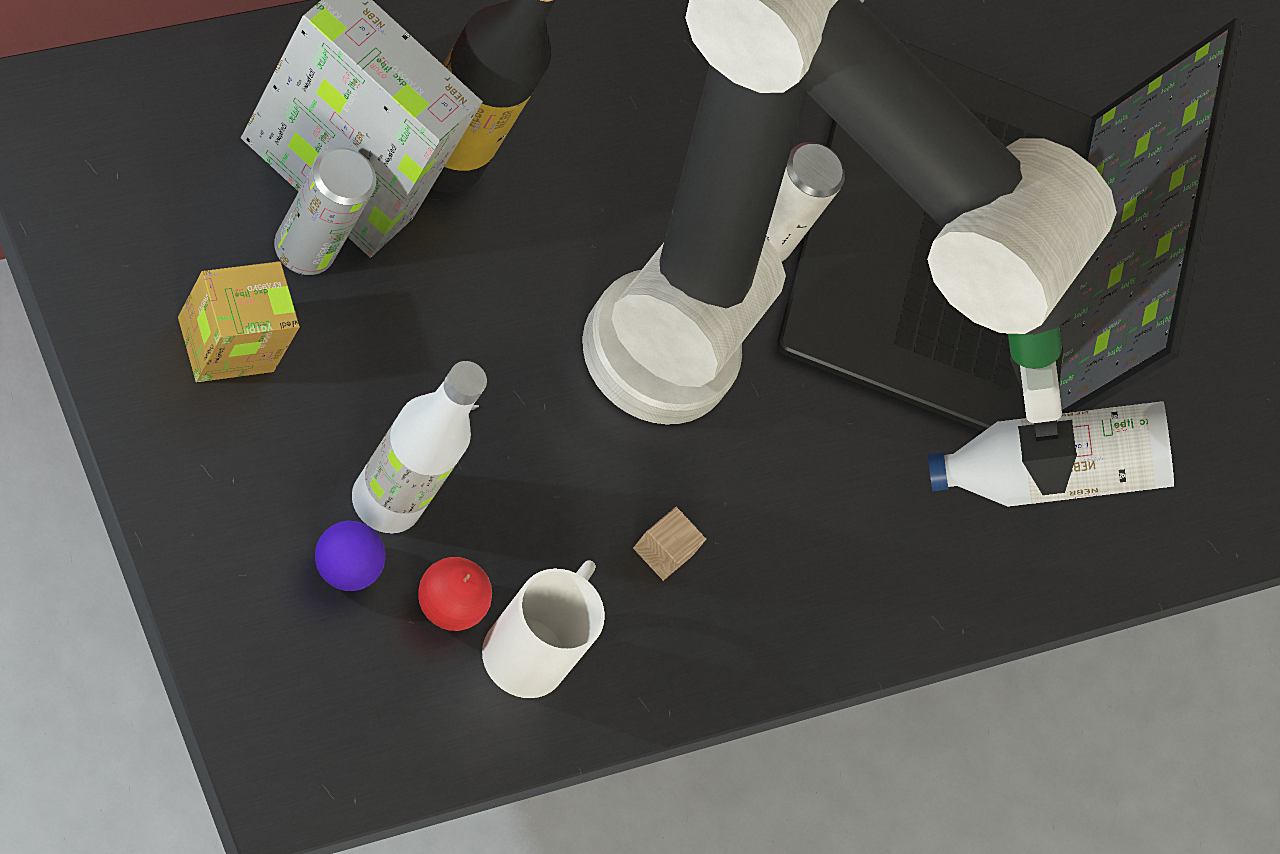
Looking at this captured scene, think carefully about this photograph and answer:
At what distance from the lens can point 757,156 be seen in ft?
11.094

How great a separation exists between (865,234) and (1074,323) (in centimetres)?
19.9

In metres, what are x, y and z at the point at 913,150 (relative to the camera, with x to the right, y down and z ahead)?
(0.205, -0.207, 3.250)

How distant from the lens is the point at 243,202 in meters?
3.633

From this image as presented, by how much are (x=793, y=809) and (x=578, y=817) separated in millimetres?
228

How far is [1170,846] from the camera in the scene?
4450mm

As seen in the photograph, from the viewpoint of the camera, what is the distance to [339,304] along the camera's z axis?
142.56 inches

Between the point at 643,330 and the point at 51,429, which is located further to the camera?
the point at 51,429

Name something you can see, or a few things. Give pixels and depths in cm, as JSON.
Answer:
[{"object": "box", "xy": [362, 110], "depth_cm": 351.6}, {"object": "block", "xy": [669, 543], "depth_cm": 358.3}]

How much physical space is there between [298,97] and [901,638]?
0.679 meters

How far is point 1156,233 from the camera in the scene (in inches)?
146.56

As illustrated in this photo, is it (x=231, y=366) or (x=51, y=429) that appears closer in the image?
(x=231, y=366)

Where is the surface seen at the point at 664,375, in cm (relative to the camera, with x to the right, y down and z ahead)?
(2.0, -4.3, 361.3)

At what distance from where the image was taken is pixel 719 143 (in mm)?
3380

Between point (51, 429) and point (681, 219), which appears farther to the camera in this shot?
point (51, 429)

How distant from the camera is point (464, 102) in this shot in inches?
137.70

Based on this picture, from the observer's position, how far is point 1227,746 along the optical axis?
4.524 m

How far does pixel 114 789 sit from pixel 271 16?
811 millimetres
